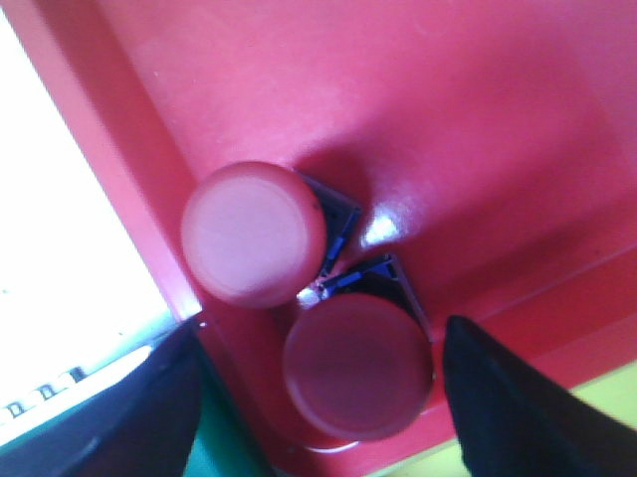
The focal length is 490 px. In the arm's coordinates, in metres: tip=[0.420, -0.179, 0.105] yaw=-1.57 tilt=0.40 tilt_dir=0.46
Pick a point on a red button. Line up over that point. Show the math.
Red button: at (356, 357)
Where the gripper would land: (332, 354)
Offset right in the image ≈ 0.006 m
Offset up in the image ≈ -0.001 m
Image right, in the arm's axes = (cos(yaw), sin(yaw)) = (cos(-1.57), sin(-1.57)) = (0.001, -1.000)
Image up, in the arm's axes = (-sin(yaw), cos(yaw)) = (1.000, 0.001)
Move = offset right × image right + offset up × image up = 0.006 × (0.001, -1.000) + (-0.001) × (1.000, 0.001) = (-0.001, -0.006) m
Goal = tip + move = (0.420, -0.179) + (-0.001, -0.006) = (0.419, -0.185) m
Distance to move = √((-0.001)² + (-0.006)²) = 0.006 m
Lined up before the move (within 0.02 m)? 0.006 < 0.02, so yes
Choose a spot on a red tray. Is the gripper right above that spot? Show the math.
Red tray: at (476, 121)
Where the gripper would land: (332, 354)
Offset right in the image ≈ 0.044 m
Offset up in the image ≈ 0.069 m
Image right, in the arm's axes = (cos(yaw), sin(yaw)) = (cos(-1.57), sin(-1.57)) = (0.001, -1.000)
Image up, in the arm's axes = (-sin(yaw), cos(yaw)) = (1.000, 0.001)
Move = offset right × image right + offset up × image up = 0.044 × (0.001, -1.000) + 0.069 × (1.000, 0.001) = (0.069, -0.044) m
Goal = tip + move = (0.420, -0.179) + (0.069, -0.044) = (0.489, -0.223) m
Distance to move = √(0.069² + (-0.044)²) = 0.082 m
Lined up (within 0.02 m)? 0.082 ≥ 0.02, so no
